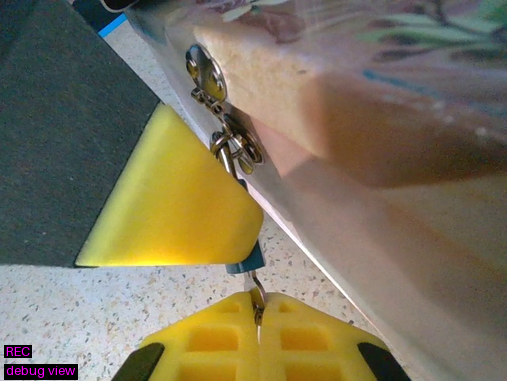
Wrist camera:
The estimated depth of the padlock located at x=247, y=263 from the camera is 8 cm.
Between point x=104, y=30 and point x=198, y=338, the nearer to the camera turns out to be point x=198, y=338.
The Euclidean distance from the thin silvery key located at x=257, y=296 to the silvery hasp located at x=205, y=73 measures 6 cm.
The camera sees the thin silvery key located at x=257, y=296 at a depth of 9 cm.
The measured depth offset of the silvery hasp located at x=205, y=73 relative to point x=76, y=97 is 2 cm.
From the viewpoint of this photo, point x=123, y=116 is 6 cm away.
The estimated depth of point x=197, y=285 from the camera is 18 cm.
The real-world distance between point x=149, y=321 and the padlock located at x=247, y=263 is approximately 12 cm.
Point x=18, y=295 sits 23 cm from the camera.
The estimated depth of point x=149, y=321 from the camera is 18 cm.
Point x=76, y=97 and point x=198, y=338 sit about 6 cm from each other.
